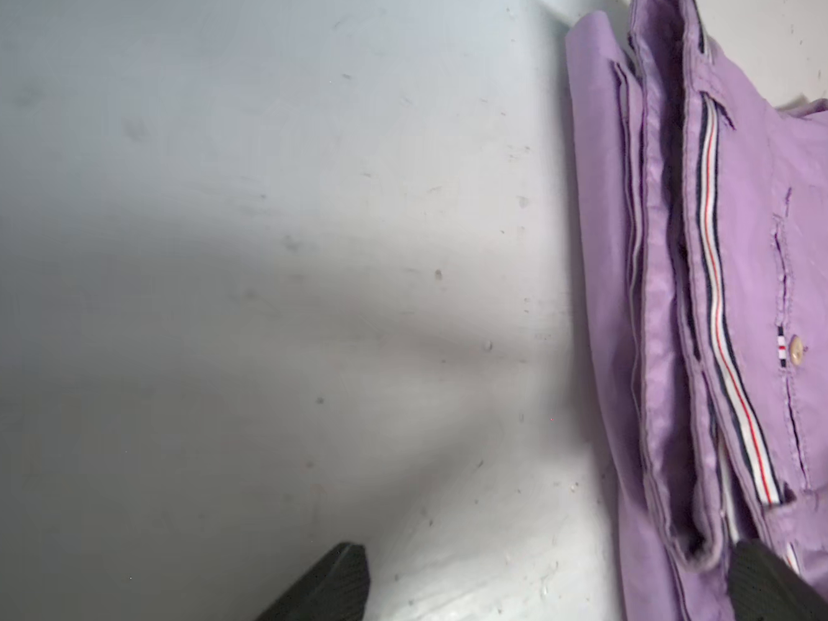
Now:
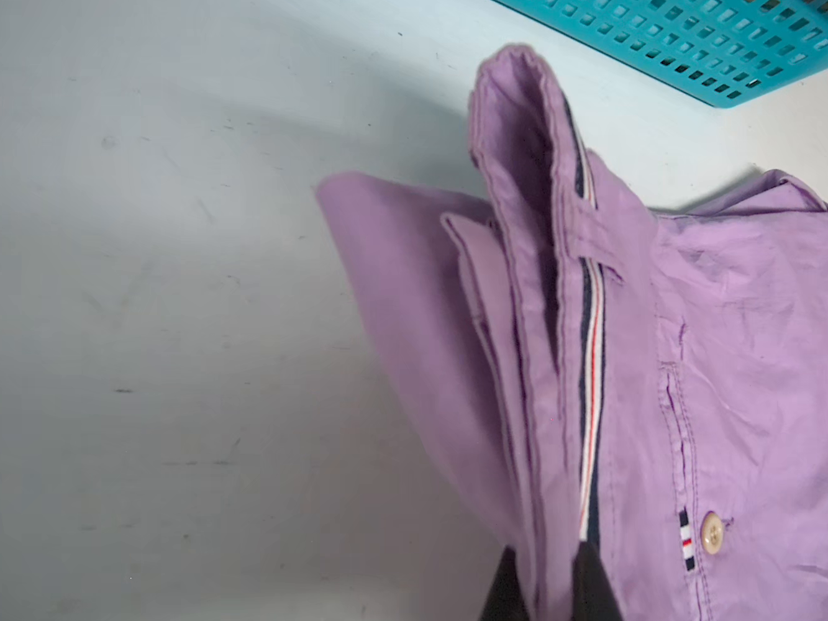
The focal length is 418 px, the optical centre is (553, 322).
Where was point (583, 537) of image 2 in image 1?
moved
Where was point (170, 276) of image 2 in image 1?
out of view
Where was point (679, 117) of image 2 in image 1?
out of view
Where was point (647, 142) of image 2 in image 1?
out of view
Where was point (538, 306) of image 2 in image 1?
moved
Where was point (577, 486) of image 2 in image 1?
moved
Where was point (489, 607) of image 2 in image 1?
on the gripper
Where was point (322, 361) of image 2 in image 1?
out of view
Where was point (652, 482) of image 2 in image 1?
moved
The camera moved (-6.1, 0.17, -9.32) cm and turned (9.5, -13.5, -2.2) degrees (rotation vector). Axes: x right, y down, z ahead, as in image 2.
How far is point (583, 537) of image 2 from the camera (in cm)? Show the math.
Match in image 1: it moved, so can't triangulate
Depth by eye ~ 7.9 cm
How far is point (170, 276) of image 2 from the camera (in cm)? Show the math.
Match in image 1: out of view, so can't triangulate
Depth by eye ~ 12.9 cm
